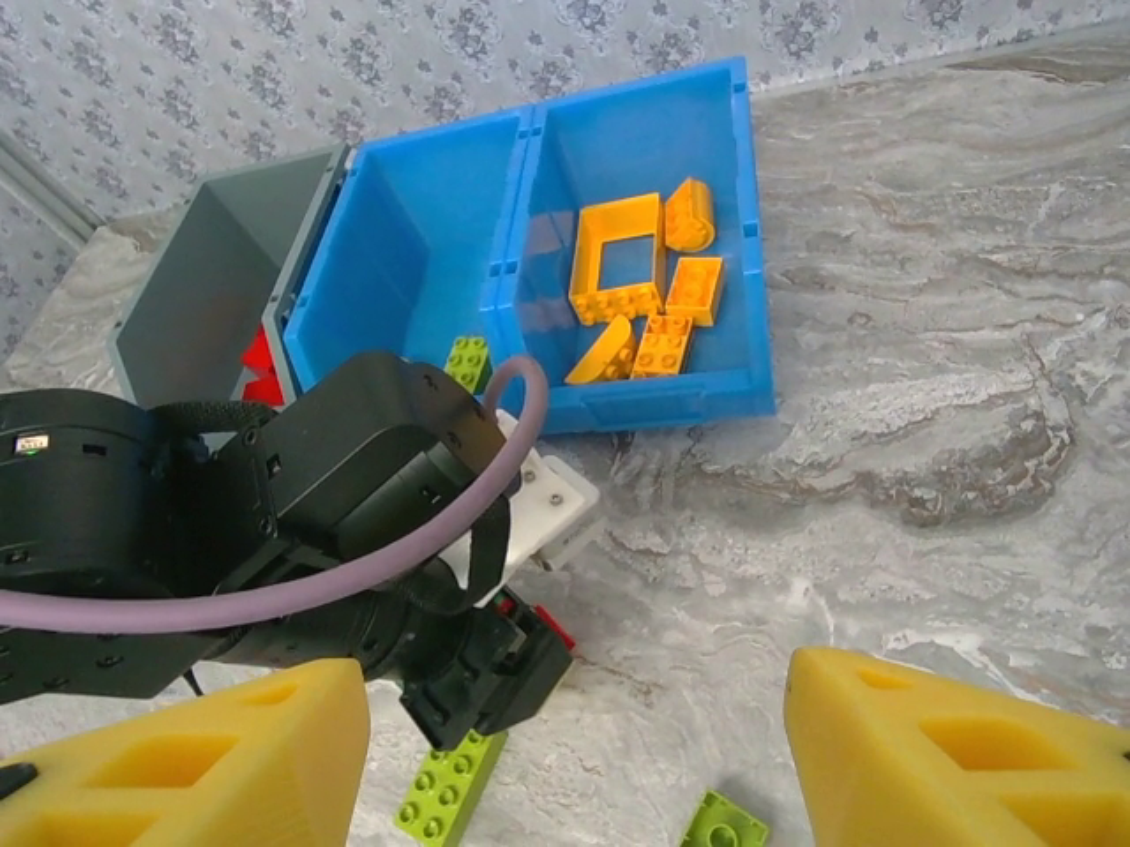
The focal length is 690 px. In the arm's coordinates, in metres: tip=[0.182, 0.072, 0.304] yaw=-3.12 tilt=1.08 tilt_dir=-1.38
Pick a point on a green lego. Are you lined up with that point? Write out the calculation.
Green lego: at (445, 793)
Spot straight below the gripper: (761, 839)
Offset right in the picture: about -0.155 m
Offset up in the picture: about 0.024 m
Picture right, in the arm's axes = (cos(yaw), sin(yaw)) = (cos(-3.12), sin(-3.12)) = (-1.000, -0.022)
Picture up, in the arm's axes = (-sin(yaw), cos(yaw)) = (0.022, -1.000)
Move = offset right * picture right + offset up * picture up = -0.155 * (-1.000, -0.022) + 0.024 * (0.022, -1.000) = (0.156, -0.021) m
Goal = tip + move = (0.182, 0.072) + (0.156, -0.021) = (0.338, 0.051) m
Distance to move = sqrt(0.156^2 + (-0.021)^2) = 0.157 m
Lined up (within 0.02 m)? 0.157 >= 0.02, so no
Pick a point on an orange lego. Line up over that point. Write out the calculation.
Orange lego: at (696, 286)
Spot straight below the gripper: (761, 839)
Offset right in the picture: about 0.015 m, after correcting for the viewing angle (in raw pixels, the point is left of the landing spot)
Offset up in the picture: about 0.331 m
Picture right, in the arm's axes = (cos(yaw), sin(yaw)) = (cos(-3.12), sin(-3.12)) = (-1.000, -0.022)
Picture up, in the arm's axes = (-sin(yaw), cos(yaw)) = (0.022, -1.000)
Move = offset right * picture right + offset up * picture up = 0.015 * (-1.000, -0.022) + 0.331 * (0.022, -1.000) = (-0.008, -0.331) m
Goal = tip + move = (0.182, 0.072) + (-0.008, -0.331) = (0.174, -0.259) m
Distance to move = sqrt((-0.008)^2 + (-0.331)^2) = 0.331 m
Already lined up (within 0.02 m)? 0.331 >= 0.02, so no
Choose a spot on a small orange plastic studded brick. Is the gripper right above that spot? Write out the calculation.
Small orange plastic studded brick: at (664, 343)
Spot straight below the gripper: (761, 839)
Offset right in the picture: about -0.013 m
Offset up in the picture: about 0.289 m
Picture right, in the arm's axes = (cos(yaw), sin(yaw)) = (cos(-3.12), sin(-3.12)) = (-1.000, -0.022)
Picture up, in the arm's axes = (-sin(yaw), cos(yaw)) = (0.022, -1.000)
Move = offset right * picture right + offset up * picture up = -0.013 * (-1.000, -0.022) + 0.289 * (0.022, -1.000) = (0.019, -0.289) m
Goal = tip + move = (0.182, 0.072) + (0.019, -0.289) = (0.201, -0.217) m
Distance to move = sqrt(0.019^2 + (-0.289)^2) = 0.290 m
Lined up (within 0.02 m)? 0.290 >= 0.02, so no
